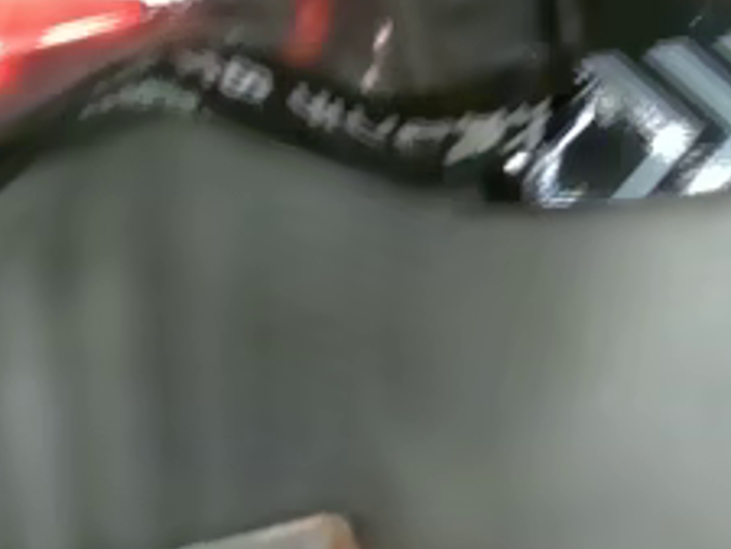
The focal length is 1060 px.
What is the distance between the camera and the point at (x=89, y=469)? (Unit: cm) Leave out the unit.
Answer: 13.2
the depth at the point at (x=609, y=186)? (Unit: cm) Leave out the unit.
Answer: 10.4
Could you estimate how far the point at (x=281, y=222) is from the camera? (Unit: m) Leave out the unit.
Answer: 0.121
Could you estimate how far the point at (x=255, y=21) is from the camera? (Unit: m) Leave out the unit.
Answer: 0.099
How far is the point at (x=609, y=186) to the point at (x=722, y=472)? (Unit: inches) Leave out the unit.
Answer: 1.8
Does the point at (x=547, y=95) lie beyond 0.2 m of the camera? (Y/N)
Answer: N
